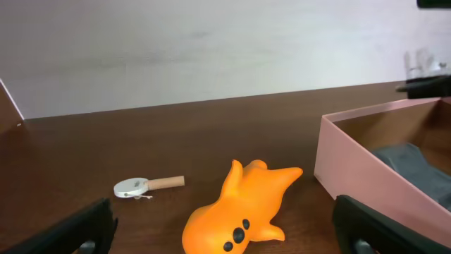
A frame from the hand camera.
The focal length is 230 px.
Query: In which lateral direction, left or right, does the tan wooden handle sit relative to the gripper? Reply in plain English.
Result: Left for the tan wooden handle.
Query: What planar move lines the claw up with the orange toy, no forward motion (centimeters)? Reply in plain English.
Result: 0.2 cm right and 10.2 cm down in the gripper's own frame.
